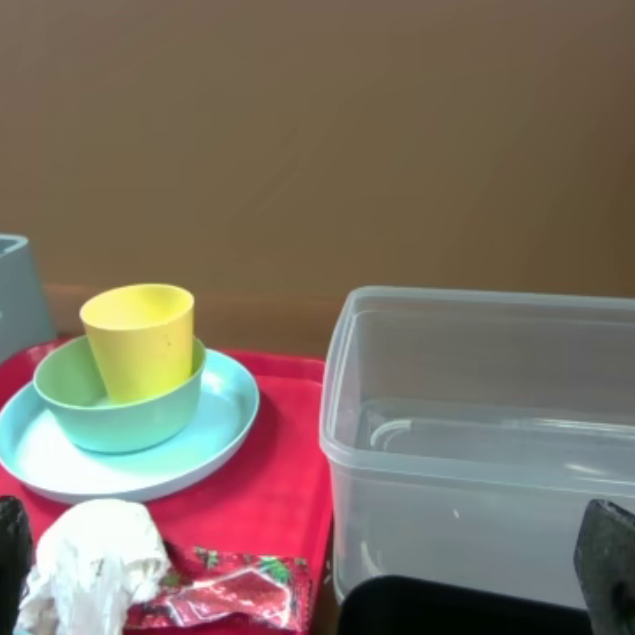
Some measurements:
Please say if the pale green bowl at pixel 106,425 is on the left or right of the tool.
Left
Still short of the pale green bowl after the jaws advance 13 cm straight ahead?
Yes
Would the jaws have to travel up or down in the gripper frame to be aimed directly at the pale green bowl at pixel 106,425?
Down
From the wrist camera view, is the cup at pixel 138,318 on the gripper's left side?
Yes
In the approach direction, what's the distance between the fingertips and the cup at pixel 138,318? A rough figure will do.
29 cm
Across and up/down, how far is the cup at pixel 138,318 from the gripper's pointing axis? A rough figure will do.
Left: 12 cm, then down: 10 cm
